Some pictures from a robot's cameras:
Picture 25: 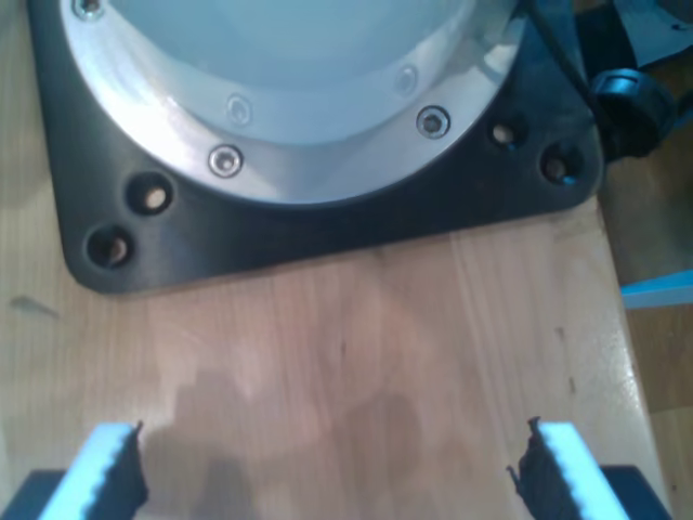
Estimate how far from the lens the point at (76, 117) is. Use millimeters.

Somewhere near 179 mm.

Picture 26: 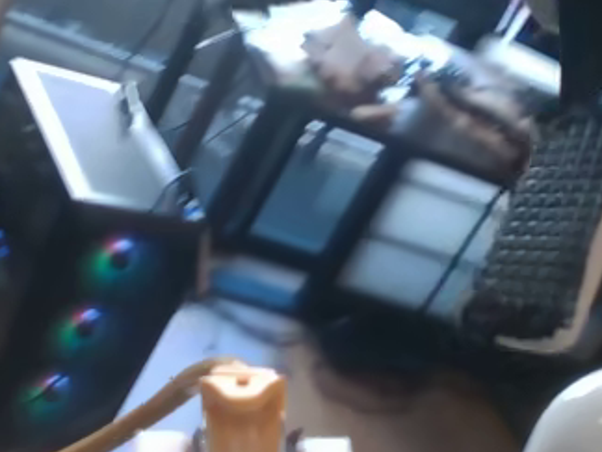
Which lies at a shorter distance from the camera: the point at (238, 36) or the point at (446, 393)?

The point at (238, 36) is nearer.

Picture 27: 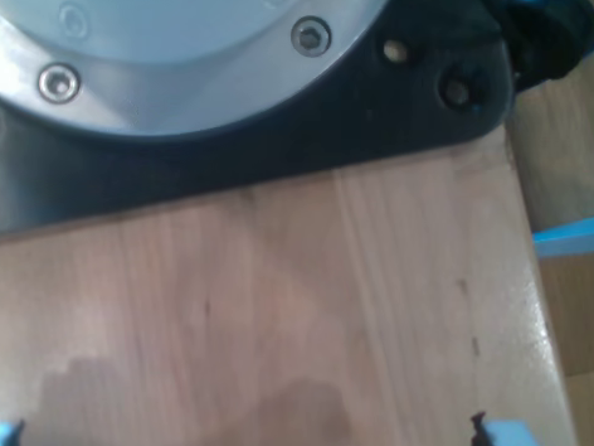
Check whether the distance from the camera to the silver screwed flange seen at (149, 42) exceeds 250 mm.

Nope

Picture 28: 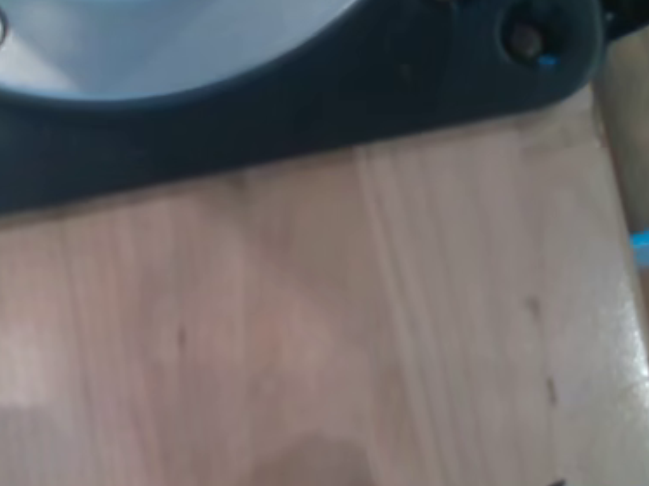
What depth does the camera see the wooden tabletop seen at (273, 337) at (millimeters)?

Depth: 177 mm.

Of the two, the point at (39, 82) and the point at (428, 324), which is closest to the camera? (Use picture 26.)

The point at (39, 82) is closest.

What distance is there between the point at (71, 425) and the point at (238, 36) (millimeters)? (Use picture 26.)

Straight line: 802 mm.

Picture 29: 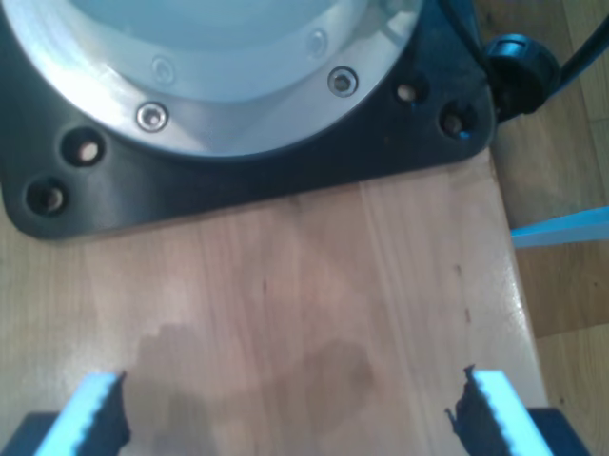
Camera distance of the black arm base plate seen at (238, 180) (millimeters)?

Roughly 160 mm from the viewpoint.

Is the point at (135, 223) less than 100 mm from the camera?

Nope

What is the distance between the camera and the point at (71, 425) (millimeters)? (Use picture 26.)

Estimated at 1959 mm.

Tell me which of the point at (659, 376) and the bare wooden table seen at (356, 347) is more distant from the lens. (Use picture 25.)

The point at (659, 376) is further away.

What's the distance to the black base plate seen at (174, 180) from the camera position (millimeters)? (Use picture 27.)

Approximately 172 mm.

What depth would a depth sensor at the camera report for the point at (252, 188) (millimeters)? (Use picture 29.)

That's 170 mm.

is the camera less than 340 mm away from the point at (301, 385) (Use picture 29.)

Yep

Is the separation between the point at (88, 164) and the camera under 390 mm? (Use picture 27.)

Yep

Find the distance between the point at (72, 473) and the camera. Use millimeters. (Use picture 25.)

Depth: 108 mm.

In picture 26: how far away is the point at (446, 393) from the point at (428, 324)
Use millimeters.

Roughly 207 mm.

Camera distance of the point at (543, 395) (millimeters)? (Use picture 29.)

About 180 mm.

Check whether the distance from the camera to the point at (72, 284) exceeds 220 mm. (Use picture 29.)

Nope

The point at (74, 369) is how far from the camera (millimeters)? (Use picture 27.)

About 171 mm.

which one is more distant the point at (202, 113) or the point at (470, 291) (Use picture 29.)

I'd go with the point at (470, 291).

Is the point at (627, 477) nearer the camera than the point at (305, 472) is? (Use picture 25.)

Yep

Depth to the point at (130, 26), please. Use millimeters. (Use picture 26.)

Around 3082 mm.

